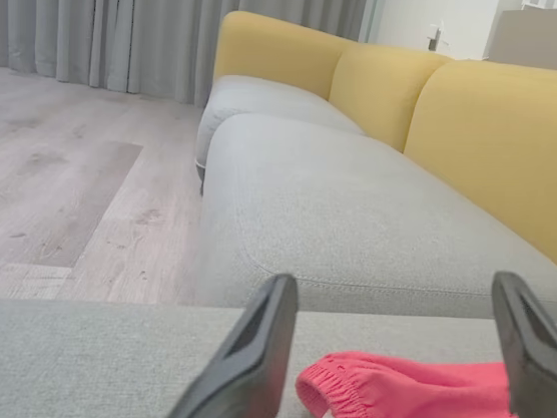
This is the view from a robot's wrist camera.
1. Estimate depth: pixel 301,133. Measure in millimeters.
1293 millimeters.
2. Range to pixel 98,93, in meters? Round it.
3.25 meters.
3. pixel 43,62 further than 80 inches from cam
Yes.
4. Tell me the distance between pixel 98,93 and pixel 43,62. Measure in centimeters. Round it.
46 centimeters.
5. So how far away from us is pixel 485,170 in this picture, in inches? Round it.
43 inches.
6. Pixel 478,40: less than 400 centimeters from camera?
Yes.
